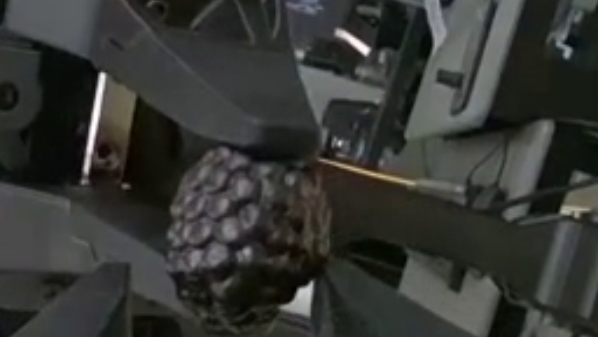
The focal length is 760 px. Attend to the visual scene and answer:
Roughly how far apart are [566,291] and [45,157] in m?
0.46

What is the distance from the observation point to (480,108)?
1073mm

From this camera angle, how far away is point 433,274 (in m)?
1.35

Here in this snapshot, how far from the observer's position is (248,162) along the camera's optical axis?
0.12 metres

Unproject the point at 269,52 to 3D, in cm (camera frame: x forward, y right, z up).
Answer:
(15.1, -0.6, 2.3)

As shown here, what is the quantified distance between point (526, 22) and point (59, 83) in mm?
979

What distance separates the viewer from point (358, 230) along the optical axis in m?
0.55

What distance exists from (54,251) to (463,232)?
42.8 centimetres

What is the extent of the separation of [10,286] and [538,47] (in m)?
0.99

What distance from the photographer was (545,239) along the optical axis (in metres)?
0.57

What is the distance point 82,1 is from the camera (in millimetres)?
147

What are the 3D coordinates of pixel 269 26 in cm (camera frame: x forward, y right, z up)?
(16.5, -0.7, 3.0)

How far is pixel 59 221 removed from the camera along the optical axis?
16.2 centimetres

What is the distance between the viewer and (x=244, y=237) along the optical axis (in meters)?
0.11

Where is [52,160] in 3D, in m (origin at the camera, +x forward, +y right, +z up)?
(0.171, -0.058, 0.002)

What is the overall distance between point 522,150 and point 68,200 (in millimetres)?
993

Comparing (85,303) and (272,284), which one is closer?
(85,303)

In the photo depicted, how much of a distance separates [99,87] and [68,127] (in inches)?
0.50

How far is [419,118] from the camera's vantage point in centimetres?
138.4
